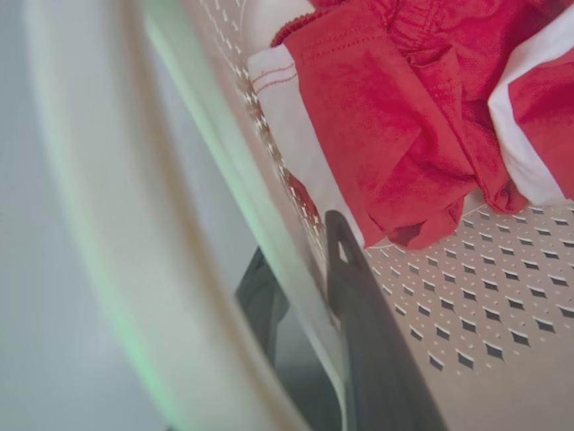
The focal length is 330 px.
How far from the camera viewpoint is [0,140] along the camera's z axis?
0.287 metres

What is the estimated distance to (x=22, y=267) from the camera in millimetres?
325

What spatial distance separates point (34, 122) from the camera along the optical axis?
0.285 m

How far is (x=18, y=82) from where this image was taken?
0.897ft

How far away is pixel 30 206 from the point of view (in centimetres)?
30.6

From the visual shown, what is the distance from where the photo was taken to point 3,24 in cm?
25.7

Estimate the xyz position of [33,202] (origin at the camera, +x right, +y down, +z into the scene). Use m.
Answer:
(-0.225, -0.012, 0.305)

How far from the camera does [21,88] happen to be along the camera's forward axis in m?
0.275

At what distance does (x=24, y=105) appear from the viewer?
0.280 m
